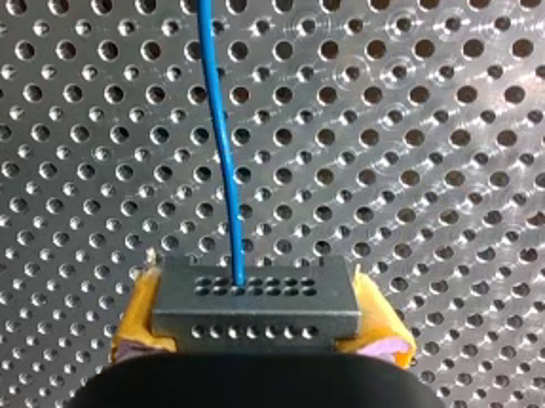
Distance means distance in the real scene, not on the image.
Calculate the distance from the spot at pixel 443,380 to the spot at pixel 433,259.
7.9 cm

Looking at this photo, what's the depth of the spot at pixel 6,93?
27.2 cm

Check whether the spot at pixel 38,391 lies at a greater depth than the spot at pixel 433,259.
yes

